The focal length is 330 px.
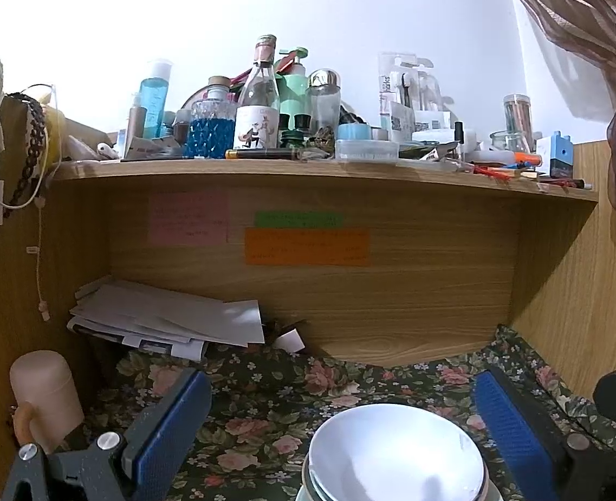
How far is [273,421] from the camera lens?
0.421 meters

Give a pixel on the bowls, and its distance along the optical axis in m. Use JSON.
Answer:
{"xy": [398, 474], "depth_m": 0.247}

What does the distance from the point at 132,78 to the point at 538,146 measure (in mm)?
752

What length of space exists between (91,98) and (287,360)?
2.072ft

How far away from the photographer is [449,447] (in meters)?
0.246

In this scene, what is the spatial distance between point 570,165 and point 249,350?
1.915ft

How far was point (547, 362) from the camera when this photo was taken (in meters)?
0.454

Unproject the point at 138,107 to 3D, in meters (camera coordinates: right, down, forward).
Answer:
(-0.219, -0.184, 0.357)

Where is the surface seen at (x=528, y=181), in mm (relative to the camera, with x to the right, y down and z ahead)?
(274, -93, 346)

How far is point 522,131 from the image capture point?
1.465 ft

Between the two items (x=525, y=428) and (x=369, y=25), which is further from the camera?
(x=369, y=25)

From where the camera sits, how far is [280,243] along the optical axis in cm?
55.7

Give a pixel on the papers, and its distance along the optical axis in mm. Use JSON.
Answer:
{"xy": [170, 320], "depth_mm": 418}

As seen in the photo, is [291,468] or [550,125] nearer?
[291,468]

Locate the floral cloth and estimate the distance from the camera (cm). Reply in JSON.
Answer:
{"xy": [246, 469], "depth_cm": 32.1}

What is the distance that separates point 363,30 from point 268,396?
672 mm

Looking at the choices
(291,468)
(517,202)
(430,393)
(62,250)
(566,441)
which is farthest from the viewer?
(517,202)

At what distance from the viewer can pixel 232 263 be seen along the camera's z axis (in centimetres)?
55.6

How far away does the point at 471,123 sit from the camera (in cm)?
56.8

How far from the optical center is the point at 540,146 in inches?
17.33
